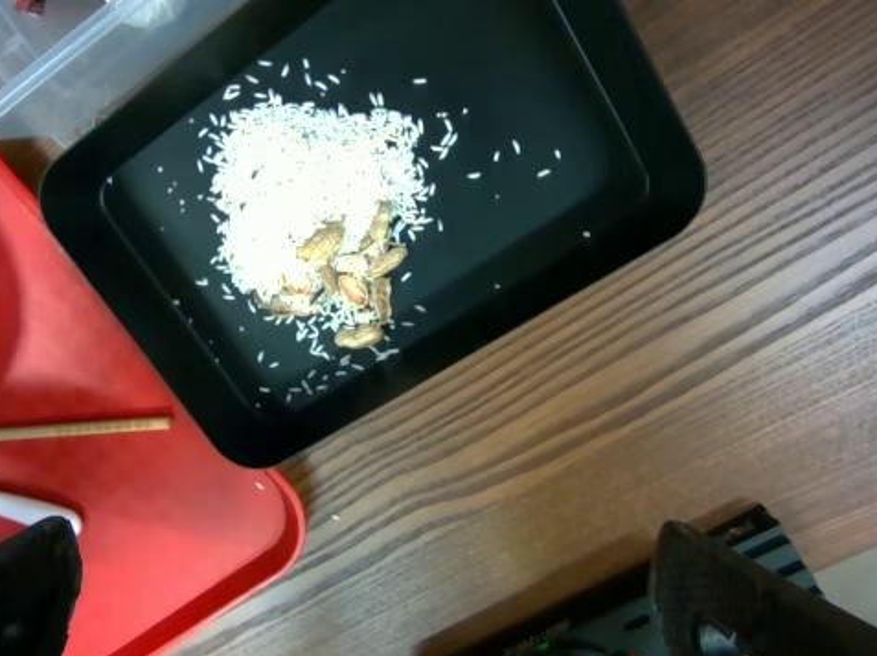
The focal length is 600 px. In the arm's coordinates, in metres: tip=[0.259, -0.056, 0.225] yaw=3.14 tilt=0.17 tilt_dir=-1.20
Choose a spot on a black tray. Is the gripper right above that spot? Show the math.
Black tray: pixel (539, 63)
Spot straight below the gripper: (395, 280)
Offset right in the image ≈ 0.068 m
Offset up in the image ≈ 0.107 m
Image right, in the arm's axes = (cos(yaw), sin(yaw)) = (cos(3.14), sin(3.14)) = (-1.000, 0.002)
Image up, in the arm's axes = (-sin(yaw), cos(yaw)) = (-0.002, -1.000)
Move = offset right × image right + offset up × image up = 0.068 × (-1.000, 0.002) + 0.107 × (-0.002, -1.000) = (-0.068, -0.107) m
Target = tip + move = (0.259, -0.056) + (-0.068, -0.107) = (0.191, -0.163) m
Distance to move = √((-0.068)² + (-0.107)²) = 0.127 m
Lined up (within 0.02 m)? 0.127 ≥ 0.02, so no
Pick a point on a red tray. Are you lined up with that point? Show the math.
Red tray: pixel (192, 535)
Spot straight below the gripper: (395, 280)
Offset right in the image ≈ -0.127 m
Offset up in the image ≈ -0.169 m
Image right, in the arm's axes = (cos(yaw), sin(yaw)) = (cos(3.14), sin(3.14)) = (-1.000, 0.002)
Image up, in the arm's axes = (-sin(yaw), cos(yaw)) = (-0.002, -1.000)
Move = offset right × image right + offset up × image up = -0.127 × (-1.000, 0.002) + (-0.169) × (-0.002, -1.000) = (0.127, 0.169) m
Target = tip + move = (0.259, -0.056) + (0.127, 0.169) = (0.386, 0.113) m
Distance to move = √(0.127² + 0.169²) = 0.211 m
Lined up (within 0.02 m)? 0.211 ≥ 0.02, so no
